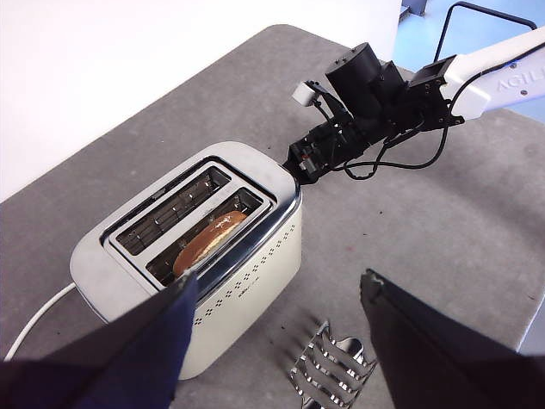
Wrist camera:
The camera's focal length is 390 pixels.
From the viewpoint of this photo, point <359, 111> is 49 cm away.
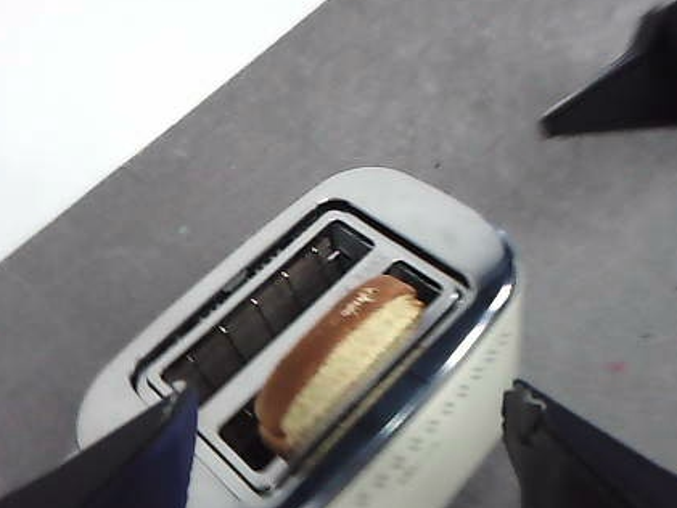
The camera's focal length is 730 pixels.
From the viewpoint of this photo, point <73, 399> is 63 cm away.
